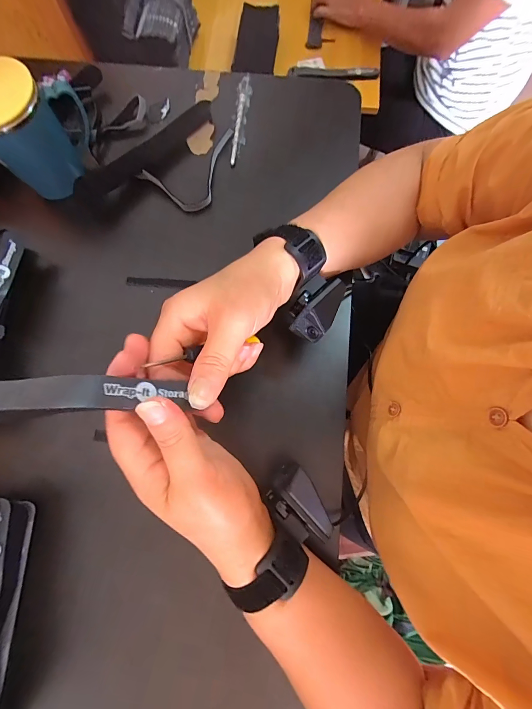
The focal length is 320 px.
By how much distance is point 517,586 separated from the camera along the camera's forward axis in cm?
17.8

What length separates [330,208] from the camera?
0.30 meters

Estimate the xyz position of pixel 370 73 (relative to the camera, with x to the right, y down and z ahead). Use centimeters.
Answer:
(22.9, -61.9, 72.5)

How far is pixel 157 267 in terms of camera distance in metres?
0.38

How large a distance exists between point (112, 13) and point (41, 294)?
56.2 centimetres

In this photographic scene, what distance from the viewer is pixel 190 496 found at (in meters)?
0.19

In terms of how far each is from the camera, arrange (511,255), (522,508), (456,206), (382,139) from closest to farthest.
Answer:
(522,508) → (511,255) → (456,206) → (382,139)

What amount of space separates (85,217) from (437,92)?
0.84 metres

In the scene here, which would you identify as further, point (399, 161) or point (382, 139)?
point (382, 139)

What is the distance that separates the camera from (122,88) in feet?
1.40

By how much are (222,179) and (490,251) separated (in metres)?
0.31

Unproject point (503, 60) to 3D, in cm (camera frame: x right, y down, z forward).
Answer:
(47.9, -59.4, 67.1)

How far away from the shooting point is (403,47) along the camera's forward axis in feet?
2.27

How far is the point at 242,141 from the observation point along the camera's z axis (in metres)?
0.41

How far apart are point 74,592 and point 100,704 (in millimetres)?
95

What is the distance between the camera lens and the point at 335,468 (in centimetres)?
54.5

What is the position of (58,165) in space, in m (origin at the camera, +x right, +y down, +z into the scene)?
(-0.233, -0.212, 0.363)

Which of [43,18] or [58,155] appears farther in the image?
[43,18]

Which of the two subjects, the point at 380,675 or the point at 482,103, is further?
the point at 482,103

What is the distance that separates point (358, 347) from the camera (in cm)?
55.5

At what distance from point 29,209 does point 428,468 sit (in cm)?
51.7

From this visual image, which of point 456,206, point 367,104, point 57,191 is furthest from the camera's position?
point 367,104

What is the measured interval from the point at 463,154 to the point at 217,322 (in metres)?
0.25
